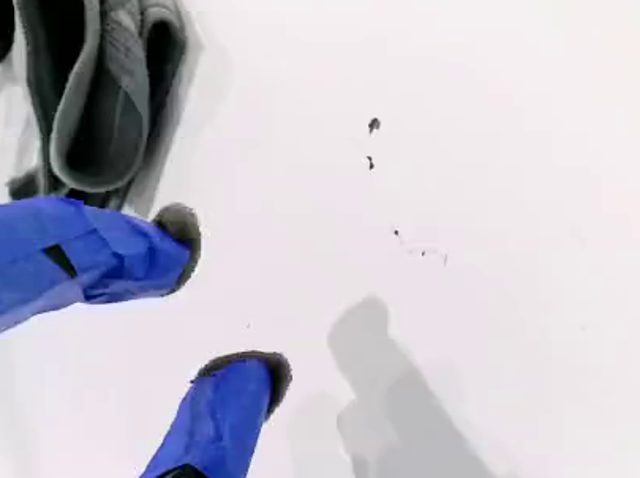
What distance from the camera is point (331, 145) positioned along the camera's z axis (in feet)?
0.548

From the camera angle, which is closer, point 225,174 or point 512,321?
point 512,321

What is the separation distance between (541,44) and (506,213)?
0.029 meters

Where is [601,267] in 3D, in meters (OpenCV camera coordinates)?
(0.042, 0.004, 0.106)

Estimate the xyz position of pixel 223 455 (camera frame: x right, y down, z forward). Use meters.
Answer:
(-0.014, 0.032, 0.105)

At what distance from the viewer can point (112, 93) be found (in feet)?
0.813

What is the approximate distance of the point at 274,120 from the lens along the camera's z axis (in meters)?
0.190

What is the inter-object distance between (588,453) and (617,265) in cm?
2.8

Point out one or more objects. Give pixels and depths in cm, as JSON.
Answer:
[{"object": "towel", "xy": [98, 51], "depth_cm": 24.4}]

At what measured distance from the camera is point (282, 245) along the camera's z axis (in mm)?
175

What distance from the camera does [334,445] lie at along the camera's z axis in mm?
147

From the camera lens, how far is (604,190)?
4.26 inches

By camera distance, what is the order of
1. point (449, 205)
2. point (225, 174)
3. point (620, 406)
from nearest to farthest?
point (620, 406), point (449, 205), point (225, 174)

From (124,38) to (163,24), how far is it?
17 mm

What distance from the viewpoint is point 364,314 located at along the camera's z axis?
146mm

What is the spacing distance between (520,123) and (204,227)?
0.368 feet

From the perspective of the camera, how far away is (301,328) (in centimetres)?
16.3

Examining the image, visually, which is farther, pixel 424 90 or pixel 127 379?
pixel 127 379
